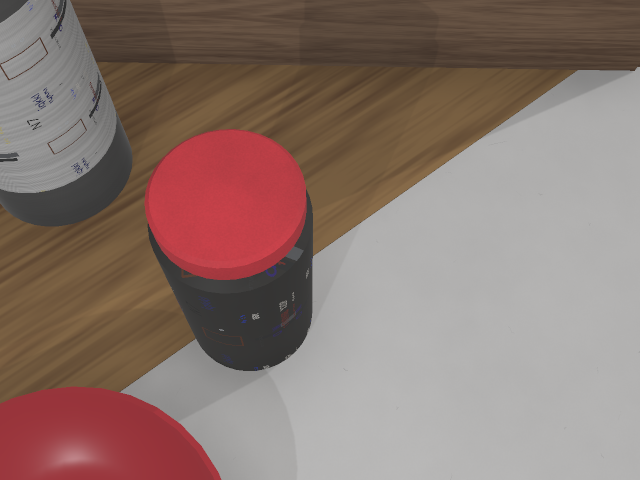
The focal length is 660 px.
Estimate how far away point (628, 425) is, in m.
0.356
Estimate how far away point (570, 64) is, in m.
0.460
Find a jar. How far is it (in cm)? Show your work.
Position in the image: (235, 244)
Edge pixels: (165, 274), (312, 225)
Apparent span = sqrt((312 - 165)^2 + (274 - 225)^2) = 155 px
Actual span: about 6.2 cm
Distance = focal length * actual span / apparent span = 660 * 6.2 / 155 = 26.4 cm
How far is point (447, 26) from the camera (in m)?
0.429
